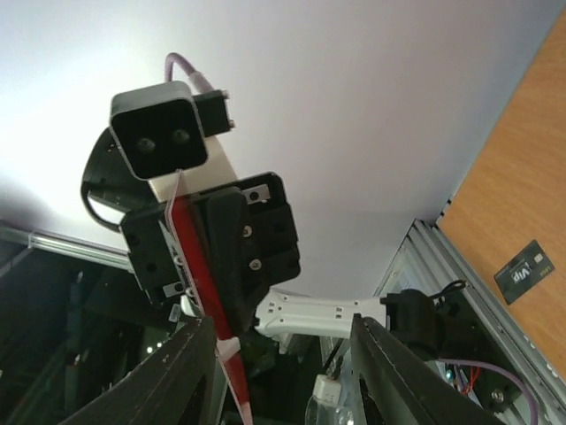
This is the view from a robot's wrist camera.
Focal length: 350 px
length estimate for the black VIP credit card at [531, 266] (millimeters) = 80
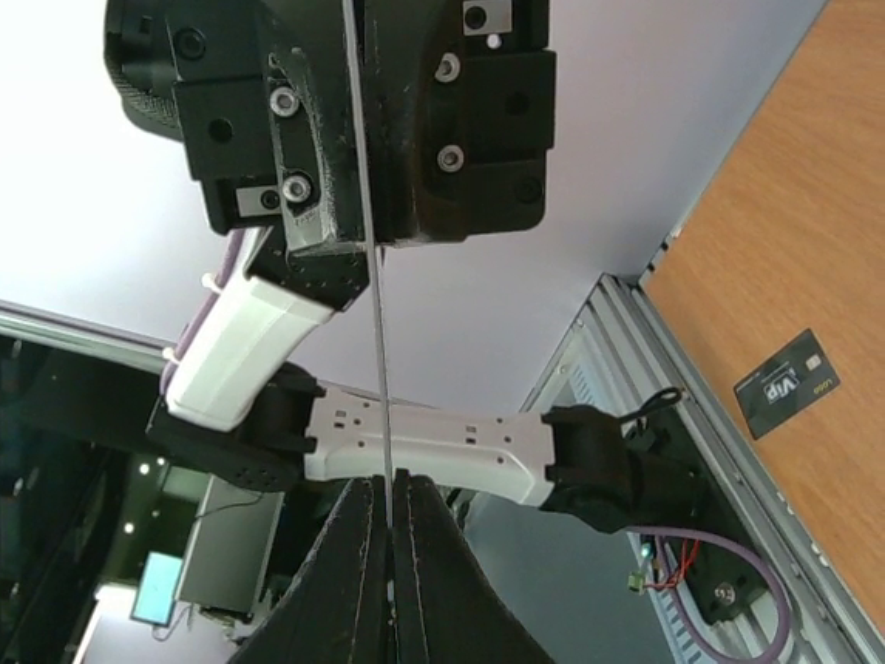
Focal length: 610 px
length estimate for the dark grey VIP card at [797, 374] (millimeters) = 79
